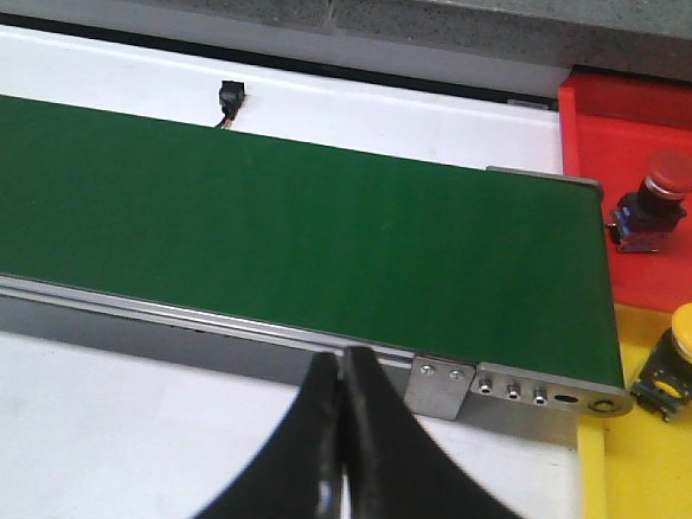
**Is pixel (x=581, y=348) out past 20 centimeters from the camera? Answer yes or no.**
yes

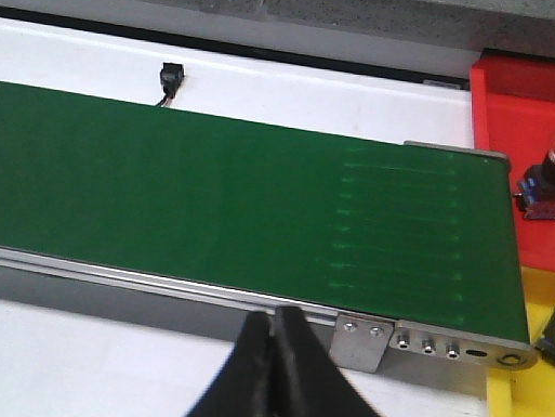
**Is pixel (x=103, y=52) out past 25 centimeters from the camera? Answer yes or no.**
yes

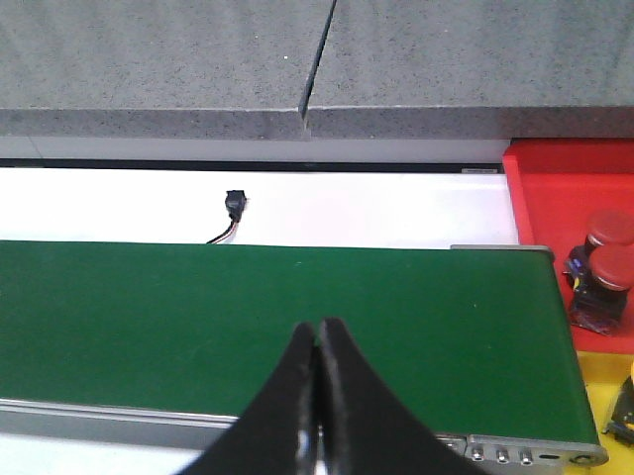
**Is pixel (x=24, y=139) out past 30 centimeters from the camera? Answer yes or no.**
yes

